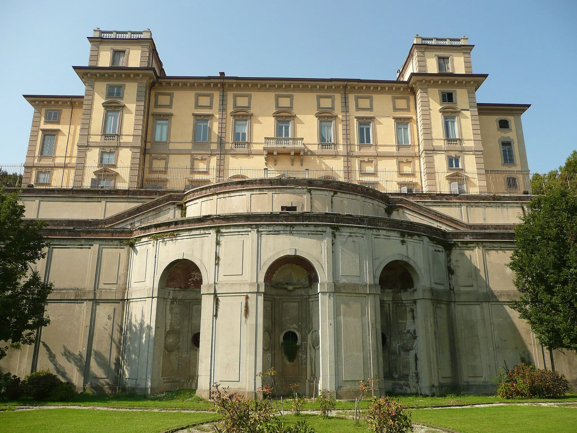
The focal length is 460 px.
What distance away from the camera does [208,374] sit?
20.1 m

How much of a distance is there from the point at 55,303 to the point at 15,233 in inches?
186

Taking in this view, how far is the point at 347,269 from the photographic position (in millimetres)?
21438

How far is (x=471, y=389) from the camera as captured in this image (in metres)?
23.6

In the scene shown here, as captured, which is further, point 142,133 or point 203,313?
point 142,133

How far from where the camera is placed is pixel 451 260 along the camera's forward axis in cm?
2584

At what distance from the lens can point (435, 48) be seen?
4312cm

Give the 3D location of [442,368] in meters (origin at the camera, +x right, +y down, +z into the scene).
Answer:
(7.75, 7.63, 23.00)

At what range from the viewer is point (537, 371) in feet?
72.4

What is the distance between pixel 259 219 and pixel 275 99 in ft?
77.7

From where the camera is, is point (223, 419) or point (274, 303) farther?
point (274, 303)

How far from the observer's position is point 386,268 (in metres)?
25.1

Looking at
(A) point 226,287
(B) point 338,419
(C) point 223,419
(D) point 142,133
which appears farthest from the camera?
(D) point 142,133

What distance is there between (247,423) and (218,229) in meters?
11.6

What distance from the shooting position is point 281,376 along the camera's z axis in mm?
22828

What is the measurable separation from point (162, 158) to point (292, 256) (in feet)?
78.0

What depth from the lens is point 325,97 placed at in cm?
4291

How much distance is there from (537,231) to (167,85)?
109 feet

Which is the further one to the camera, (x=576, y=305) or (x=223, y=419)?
(x=576, y=305)

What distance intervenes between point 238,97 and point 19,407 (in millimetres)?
31342

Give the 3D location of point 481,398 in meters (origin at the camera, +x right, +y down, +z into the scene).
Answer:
(9.04, 8.52, 21.39)

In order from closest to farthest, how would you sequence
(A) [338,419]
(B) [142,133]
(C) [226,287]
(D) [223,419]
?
(D) [223,419] → (A) [338,419] → (C) [226,287] → (B) [142,133]

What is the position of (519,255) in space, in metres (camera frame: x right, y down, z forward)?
(12.24, 2.08, 24.23)
